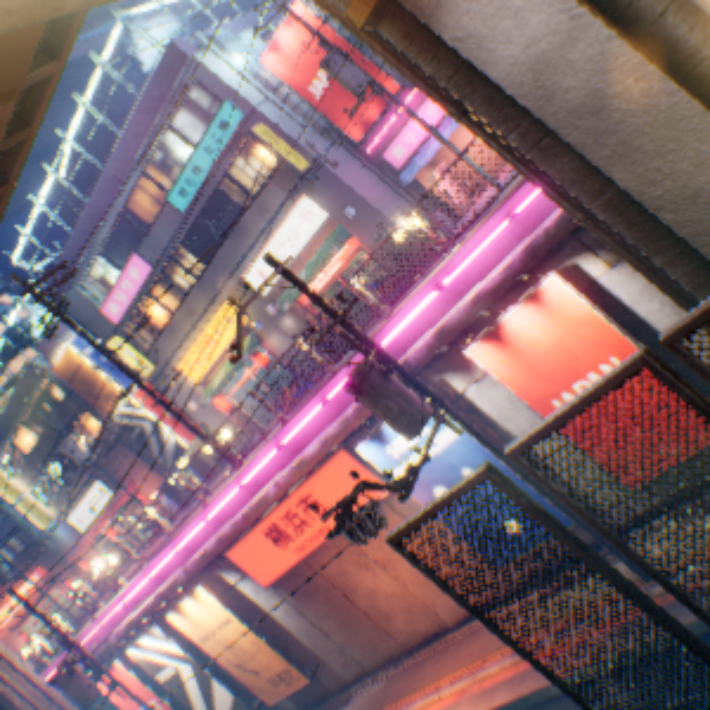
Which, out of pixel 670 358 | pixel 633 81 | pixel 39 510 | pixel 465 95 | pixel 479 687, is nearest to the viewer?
pixel 633 81

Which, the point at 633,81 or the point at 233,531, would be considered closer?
the point at 633,81

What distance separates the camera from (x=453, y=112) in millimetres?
11303

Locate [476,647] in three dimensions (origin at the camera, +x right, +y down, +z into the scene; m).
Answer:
(3.00, 6.97, 20.30)

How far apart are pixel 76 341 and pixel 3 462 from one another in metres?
15.0

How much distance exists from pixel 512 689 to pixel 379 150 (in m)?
18.9

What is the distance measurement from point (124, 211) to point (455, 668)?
901 inches

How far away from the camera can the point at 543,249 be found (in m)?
14.1

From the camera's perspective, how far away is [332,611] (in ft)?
76.9

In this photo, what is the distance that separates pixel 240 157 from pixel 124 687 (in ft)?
63.3

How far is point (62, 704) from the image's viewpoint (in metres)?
30.9

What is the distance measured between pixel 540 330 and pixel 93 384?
35.0 metres

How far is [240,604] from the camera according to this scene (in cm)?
2514

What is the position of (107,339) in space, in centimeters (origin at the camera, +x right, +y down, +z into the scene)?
(-1222, -103, 3765)

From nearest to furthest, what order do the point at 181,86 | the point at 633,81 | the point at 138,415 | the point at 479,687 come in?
the point at 633,81 → the point at 479,687 → the point at 181,86 → the point at 138,415

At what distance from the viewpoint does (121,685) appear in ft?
91.6

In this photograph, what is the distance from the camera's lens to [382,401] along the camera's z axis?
14.5 metres

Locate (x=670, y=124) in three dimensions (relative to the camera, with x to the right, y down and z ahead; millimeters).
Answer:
(4157, -3071, 9626)

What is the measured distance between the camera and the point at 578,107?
9.92 meters

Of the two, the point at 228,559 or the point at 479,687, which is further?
the point at 228,559

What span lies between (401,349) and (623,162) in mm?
8106

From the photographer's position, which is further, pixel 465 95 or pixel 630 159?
pixel 465 95

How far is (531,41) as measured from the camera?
9.62m
